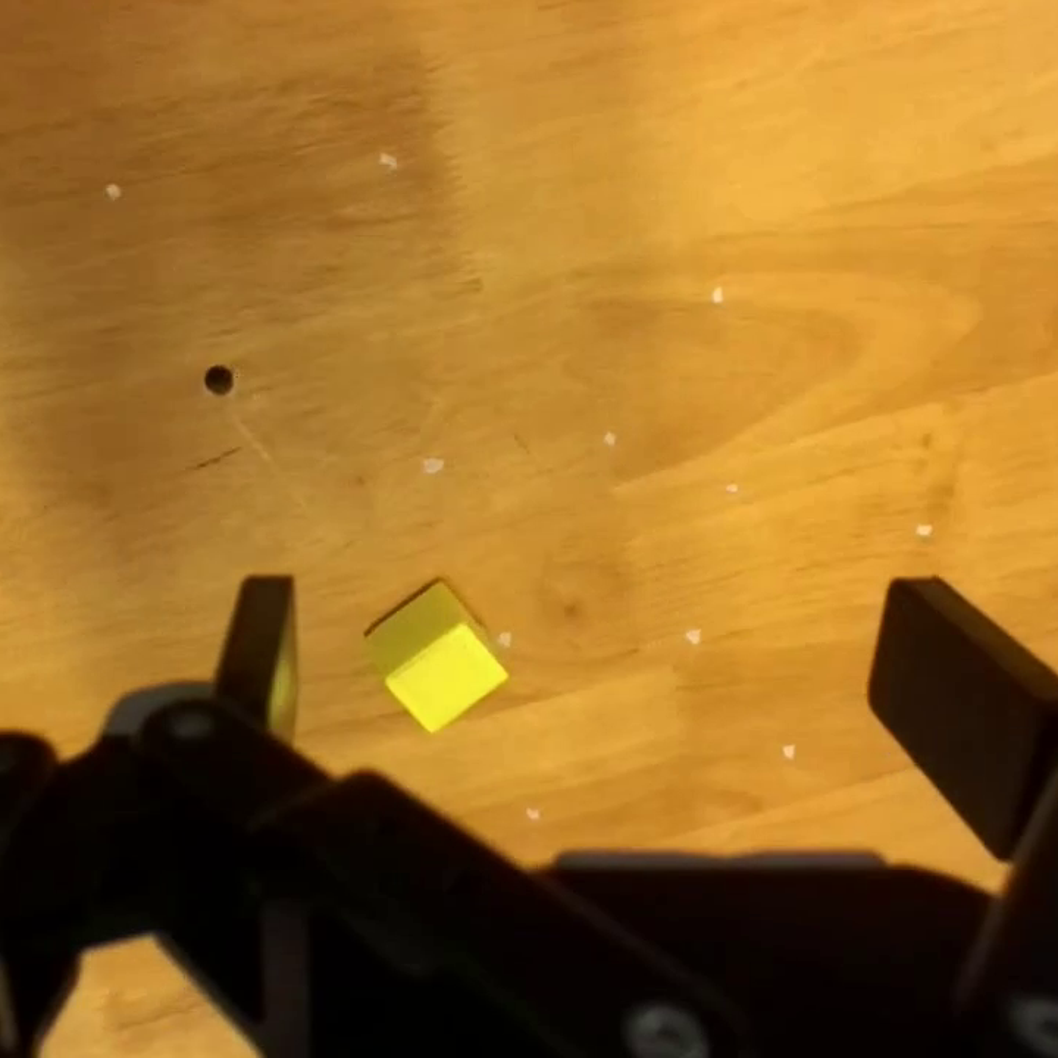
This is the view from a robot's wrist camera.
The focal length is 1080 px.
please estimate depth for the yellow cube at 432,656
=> Estimated at 359 millimeters.
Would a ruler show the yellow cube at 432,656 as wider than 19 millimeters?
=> yes
